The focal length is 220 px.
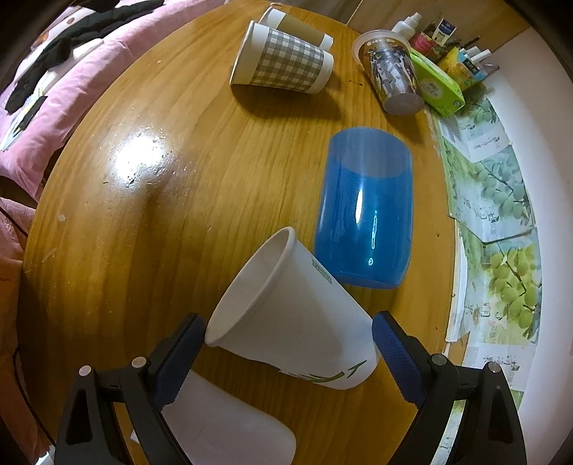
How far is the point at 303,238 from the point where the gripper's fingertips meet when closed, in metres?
0.057

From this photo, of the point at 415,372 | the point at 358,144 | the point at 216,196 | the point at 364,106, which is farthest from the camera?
the point at 364,106

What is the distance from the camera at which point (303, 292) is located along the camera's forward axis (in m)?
0.087

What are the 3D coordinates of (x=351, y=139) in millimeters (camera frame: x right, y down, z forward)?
(40, -74, 128)

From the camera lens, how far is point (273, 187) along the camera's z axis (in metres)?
0.161

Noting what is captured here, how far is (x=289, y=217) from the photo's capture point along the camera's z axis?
0.527 ft

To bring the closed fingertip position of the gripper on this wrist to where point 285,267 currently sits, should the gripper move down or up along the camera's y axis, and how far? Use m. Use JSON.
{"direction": "up", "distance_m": 0.031}

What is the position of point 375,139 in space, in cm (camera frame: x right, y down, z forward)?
(5.5, -7.3, 12.2)

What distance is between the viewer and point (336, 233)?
127 mm

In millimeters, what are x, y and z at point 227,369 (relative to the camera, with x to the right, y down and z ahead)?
(-42, 80, 132)

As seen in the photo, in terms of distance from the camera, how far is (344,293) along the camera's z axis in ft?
0.361

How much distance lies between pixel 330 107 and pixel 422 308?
225 millimetres

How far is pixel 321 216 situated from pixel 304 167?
55mm

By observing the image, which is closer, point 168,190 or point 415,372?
point 415,372

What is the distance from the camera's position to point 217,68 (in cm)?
16.6

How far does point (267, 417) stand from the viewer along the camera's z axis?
12.9 cm

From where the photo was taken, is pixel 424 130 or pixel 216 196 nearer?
pixel 216 196

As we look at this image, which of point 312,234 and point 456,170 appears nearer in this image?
point 312,234

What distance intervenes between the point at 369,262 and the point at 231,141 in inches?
5.40

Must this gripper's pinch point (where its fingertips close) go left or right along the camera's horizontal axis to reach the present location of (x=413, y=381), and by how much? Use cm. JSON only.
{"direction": "right", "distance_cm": 4.6}

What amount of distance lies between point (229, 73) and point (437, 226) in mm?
281

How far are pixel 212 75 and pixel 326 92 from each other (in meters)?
0.124

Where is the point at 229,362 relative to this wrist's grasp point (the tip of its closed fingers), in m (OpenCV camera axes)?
(-0.043, 0.038, 0.004)

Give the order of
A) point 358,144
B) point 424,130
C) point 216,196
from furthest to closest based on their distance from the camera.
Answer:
point 424,130 → point 216,196 → point 358,144

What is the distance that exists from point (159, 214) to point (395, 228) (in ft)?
0.507

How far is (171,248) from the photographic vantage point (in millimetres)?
134

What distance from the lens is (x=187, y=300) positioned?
0.434 ft
